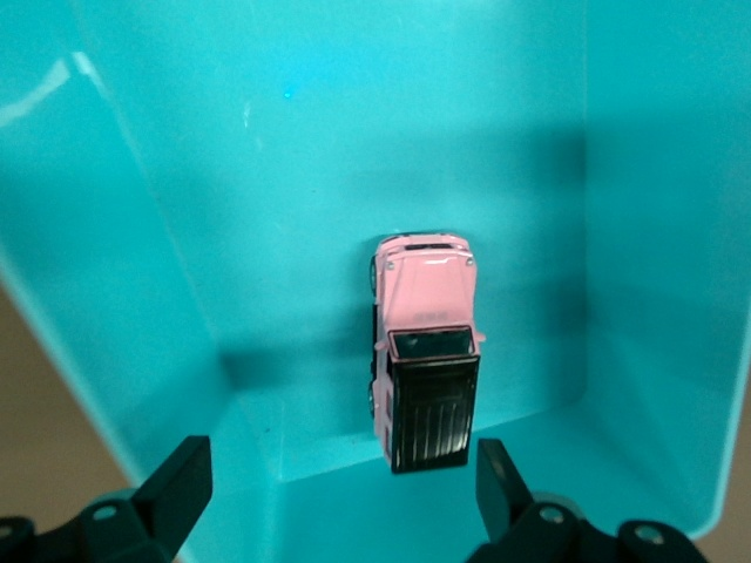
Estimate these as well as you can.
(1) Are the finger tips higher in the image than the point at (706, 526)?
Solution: yes
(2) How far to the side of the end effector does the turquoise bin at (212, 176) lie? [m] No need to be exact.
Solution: 0.07 m left
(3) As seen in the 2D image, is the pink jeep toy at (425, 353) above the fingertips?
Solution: yes
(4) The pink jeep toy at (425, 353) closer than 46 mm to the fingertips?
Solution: no
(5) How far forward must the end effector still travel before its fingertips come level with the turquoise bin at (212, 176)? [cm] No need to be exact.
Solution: 7 cm
